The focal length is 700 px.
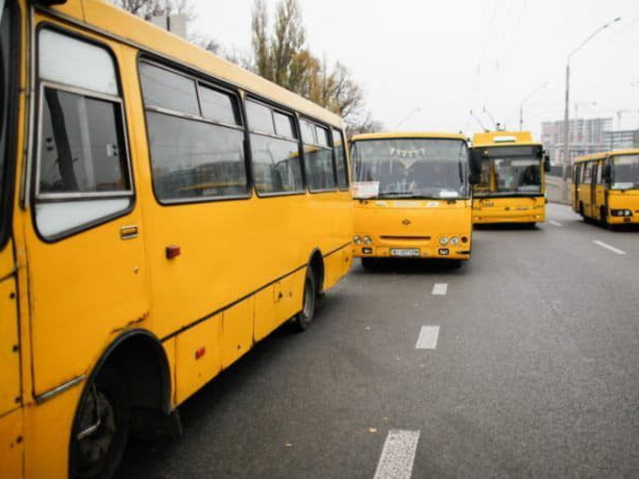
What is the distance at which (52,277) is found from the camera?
307cm

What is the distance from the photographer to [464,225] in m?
12.2

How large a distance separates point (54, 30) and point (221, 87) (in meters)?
2.34

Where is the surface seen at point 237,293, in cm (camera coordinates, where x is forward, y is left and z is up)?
(544, 64, -42)

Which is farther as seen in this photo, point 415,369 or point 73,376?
point 415,369

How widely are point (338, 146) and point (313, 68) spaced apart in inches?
2009

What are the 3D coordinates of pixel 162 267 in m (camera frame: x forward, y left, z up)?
(4.15, 0.93, -0.16)

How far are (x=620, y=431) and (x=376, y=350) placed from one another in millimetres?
2829

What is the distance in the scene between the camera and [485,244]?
1804cm

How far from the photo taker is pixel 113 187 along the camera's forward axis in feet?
12.2

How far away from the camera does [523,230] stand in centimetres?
2231

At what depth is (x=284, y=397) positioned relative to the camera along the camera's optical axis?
18.0ft

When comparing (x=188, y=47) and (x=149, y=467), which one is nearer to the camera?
(x=149, y=467)

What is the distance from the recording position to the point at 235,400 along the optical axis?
5.46 metres

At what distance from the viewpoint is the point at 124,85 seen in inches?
155

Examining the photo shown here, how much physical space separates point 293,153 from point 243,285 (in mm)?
2367

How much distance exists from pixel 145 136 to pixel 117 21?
65 centimetres

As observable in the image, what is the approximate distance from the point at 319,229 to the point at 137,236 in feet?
15.6

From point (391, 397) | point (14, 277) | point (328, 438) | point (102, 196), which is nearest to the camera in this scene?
point (14, 277)

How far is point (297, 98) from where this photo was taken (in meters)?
8.06

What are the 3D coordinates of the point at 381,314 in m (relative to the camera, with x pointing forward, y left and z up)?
(8.82, -0.78, -0.96)

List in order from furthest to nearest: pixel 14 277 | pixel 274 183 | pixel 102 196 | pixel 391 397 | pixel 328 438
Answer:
pixel 274 183 → pixel 391 397 → pixel 328 438 → pixel 102 196 → pixel 14 277
